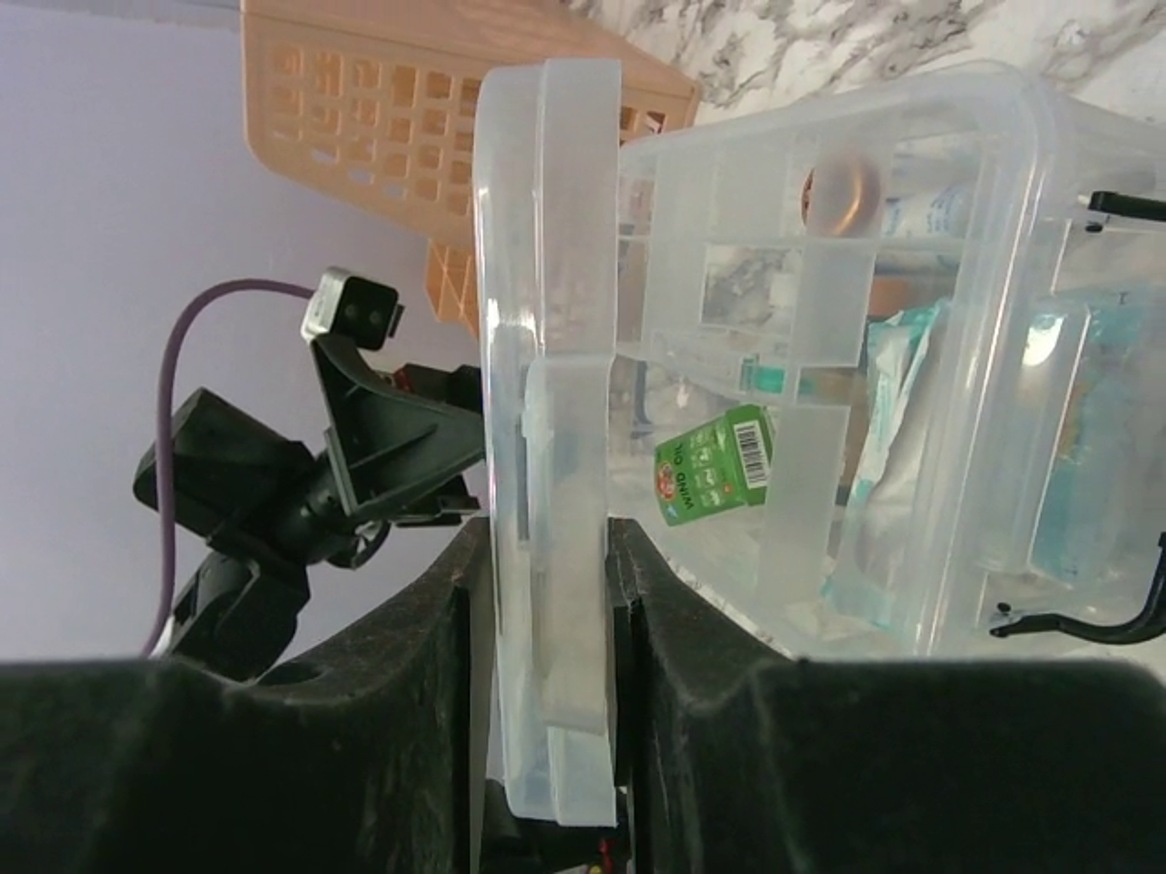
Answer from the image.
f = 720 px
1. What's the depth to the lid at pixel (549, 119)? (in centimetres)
11.2 centimetres.
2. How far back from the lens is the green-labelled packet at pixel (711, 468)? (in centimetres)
25.2 centimetres.
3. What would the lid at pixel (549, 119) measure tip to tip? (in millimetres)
135 millimetres.
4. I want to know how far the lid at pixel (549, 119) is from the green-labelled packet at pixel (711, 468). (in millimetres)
160 millimetres.
